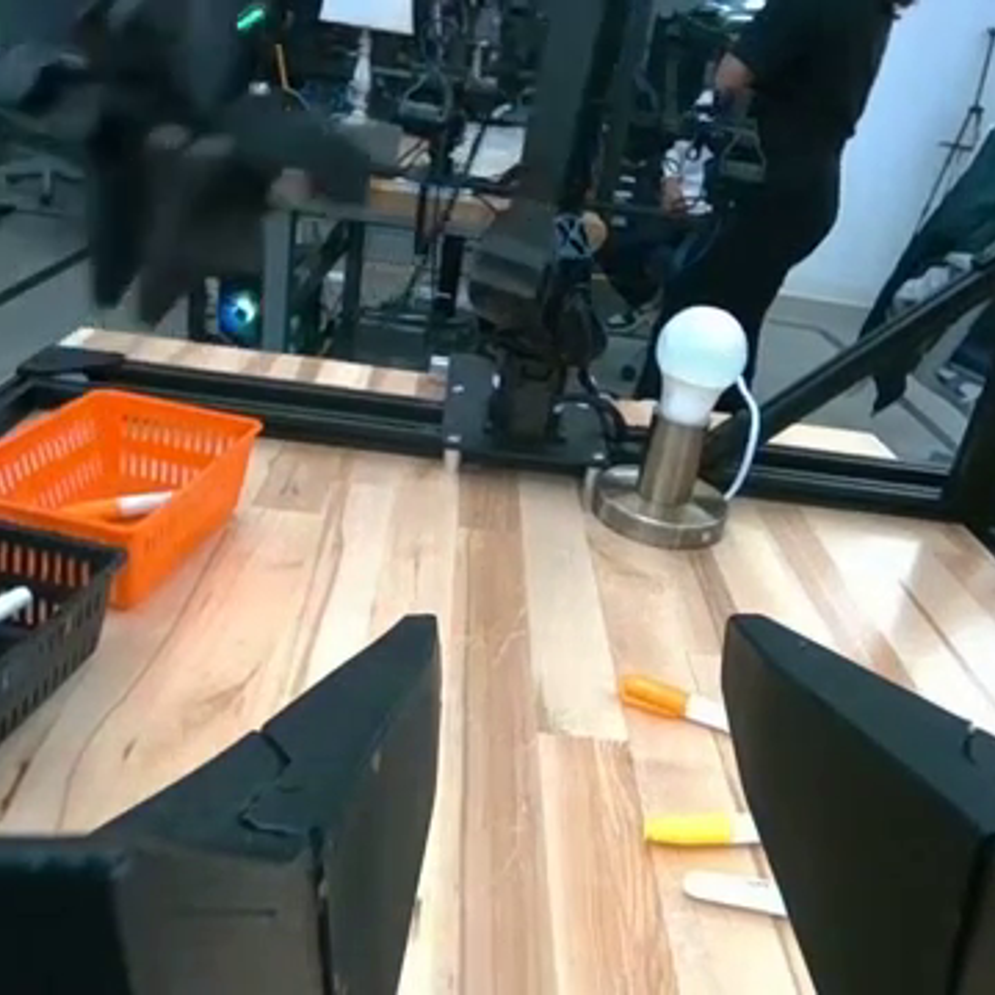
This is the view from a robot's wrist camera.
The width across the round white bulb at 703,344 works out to 5.4 cm.
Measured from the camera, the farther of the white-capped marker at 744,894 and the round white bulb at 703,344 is the round white bulb.
